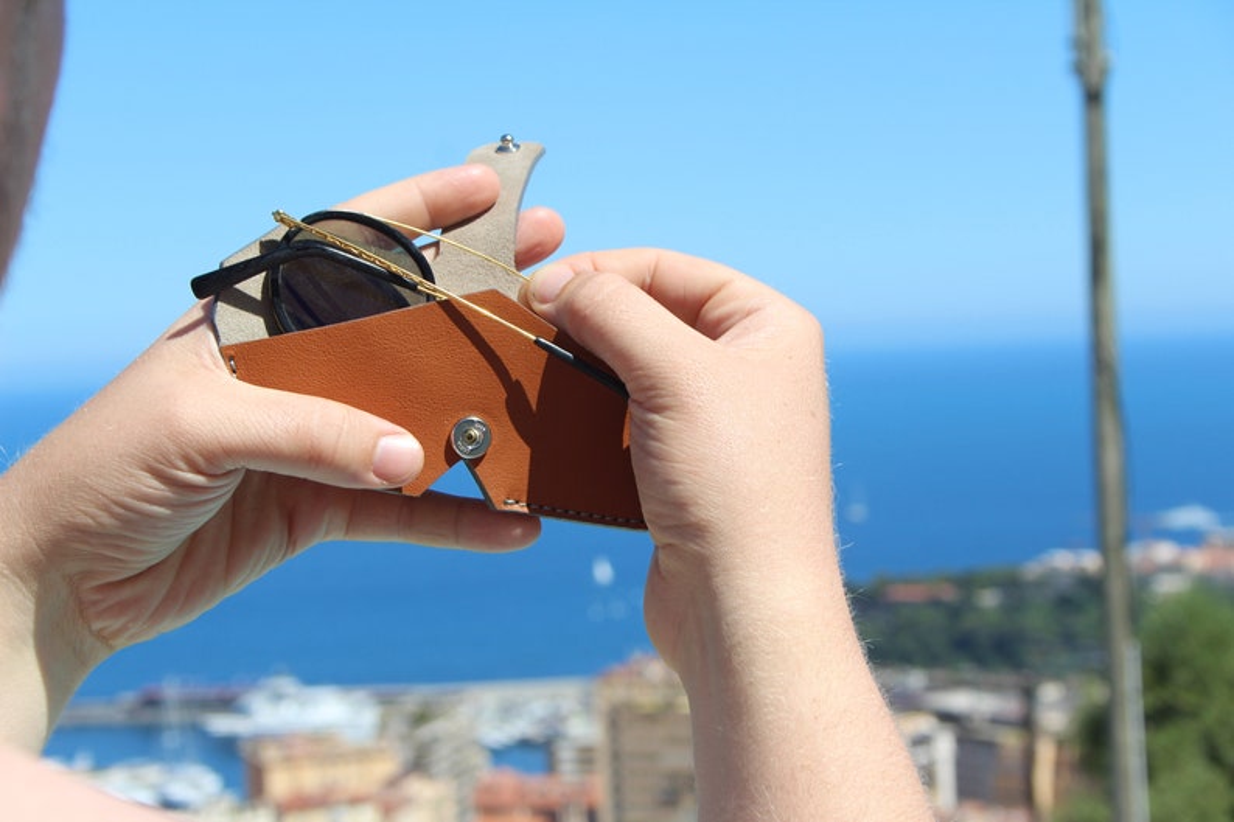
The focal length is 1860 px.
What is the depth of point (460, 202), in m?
0.656
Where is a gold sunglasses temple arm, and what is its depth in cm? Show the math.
Position in the image: (454, 299)
Edge pixels: (277, 212), (628, 392)
Span in the image = sqrt((628 - 277)**2 + (392 - 212)**2) = 394 px
Actual span ~ 12.9 cm
Distance = focal length * actual span / span in the image = 1860 * 12.9 / 394 = 60.9 cm
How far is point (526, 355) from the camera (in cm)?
61.4
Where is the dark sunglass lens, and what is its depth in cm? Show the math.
Position in the image: (328, 292)
Edge pixels: (272, 288), (406, 299)
Span in the image = sqrt((406 - 272)**2 + (299 - 288)**2) = 134 px
Actual span ~ 4.5 cm
Distance = focal length * actual span / span in the image = 1860 * 4.5 / 134 = 62.5 cm
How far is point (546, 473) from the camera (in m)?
0.622
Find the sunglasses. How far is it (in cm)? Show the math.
Position in the image: (358, 277)
Edge pixels: (196, 277), (625, 389)
Span in the image = sqrt((625 - 196)**2 + (389 - 277)**2) = 443 px
Actual span ~ 14.7 cm
Distance = focal length * actual span / span in the image = 1860 * 14.7 / 443 = 61.7 cm
